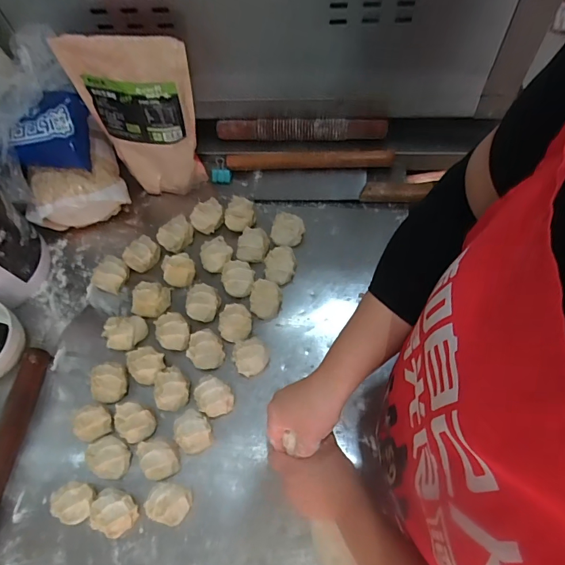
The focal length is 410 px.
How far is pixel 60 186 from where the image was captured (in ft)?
2.338

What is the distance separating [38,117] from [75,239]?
19.2 centimetres

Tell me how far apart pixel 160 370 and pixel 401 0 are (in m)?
0.620

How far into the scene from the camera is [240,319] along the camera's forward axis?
0.620 metres

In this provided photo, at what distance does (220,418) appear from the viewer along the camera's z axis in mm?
565

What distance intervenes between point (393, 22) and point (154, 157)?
0.421m

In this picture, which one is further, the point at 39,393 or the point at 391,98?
the point at 391,98

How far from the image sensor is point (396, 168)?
0.798 metres

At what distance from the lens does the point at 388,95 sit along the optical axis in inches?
30.07

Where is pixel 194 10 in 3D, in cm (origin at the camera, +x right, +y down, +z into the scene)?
(-12.5, -38.0, 67.2)

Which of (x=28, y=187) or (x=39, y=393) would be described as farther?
(x=28, y=187)

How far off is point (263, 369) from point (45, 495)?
354mm

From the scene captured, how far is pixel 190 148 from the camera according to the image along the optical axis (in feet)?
2.412

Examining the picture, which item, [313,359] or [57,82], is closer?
[313,359]

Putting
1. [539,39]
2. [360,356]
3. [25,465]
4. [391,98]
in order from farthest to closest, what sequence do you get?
[391,98]
[539,39]
[25,465]
[360,356]

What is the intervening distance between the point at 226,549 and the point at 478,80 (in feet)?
2.700

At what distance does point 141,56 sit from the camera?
62.4 centimetres

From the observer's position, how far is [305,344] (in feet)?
2.038

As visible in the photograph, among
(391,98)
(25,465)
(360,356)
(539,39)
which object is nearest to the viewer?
(360,356)

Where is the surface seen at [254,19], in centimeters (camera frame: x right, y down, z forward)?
(-3.9, -37.1, 67.3)

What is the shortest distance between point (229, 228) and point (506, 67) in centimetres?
50.7

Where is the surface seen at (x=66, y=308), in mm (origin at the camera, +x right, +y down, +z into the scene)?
(-361, 53, 695)

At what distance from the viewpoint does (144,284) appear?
2.192 feet
